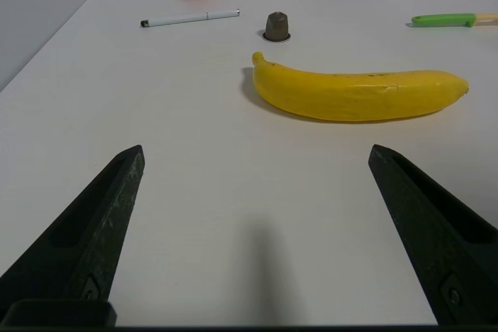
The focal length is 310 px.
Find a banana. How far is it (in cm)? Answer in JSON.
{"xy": [387, 95], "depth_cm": 24.7}
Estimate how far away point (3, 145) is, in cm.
26.7
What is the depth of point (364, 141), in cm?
25.4
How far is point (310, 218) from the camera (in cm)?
20.6
